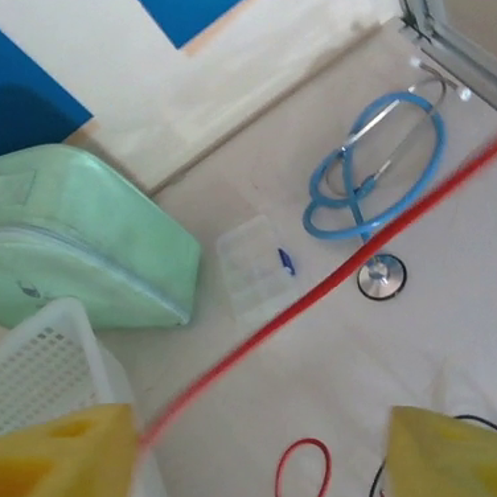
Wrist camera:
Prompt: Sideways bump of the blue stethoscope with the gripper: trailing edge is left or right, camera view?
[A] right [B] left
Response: [B] left

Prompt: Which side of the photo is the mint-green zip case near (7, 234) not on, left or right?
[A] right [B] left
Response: [A] right

